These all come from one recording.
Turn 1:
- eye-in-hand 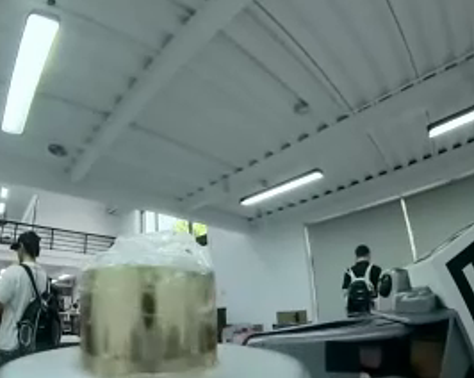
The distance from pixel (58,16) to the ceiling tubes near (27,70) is 1.5 ft.
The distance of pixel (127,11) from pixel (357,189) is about 16.0 ft.
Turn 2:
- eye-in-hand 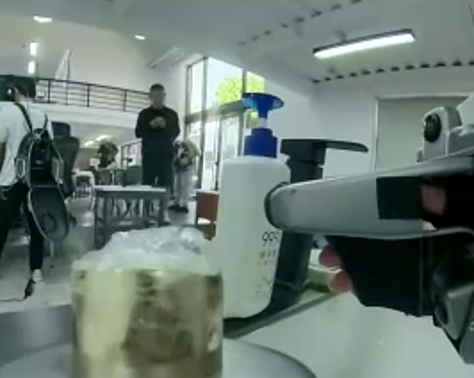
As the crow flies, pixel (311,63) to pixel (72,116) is 24.1 ft.
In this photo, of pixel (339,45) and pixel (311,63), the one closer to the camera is pixel (339,45).
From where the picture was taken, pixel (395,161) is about 16.8 ft away.
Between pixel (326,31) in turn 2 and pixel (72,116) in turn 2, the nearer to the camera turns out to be pixel (326,31) in turn 2.
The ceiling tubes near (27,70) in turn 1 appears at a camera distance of 4.8 ft.
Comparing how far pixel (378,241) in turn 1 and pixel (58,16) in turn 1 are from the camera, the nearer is pixel (58,16) in turn 1.
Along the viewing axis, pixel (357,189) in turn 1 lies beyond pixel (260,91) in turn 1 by 8.4 ft.
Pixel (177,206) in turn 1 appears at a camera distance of 16.1 ft.
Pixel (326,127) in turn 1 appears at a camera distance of 11.4 ft.
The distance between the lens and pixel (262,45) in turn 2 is 13.3 ft.
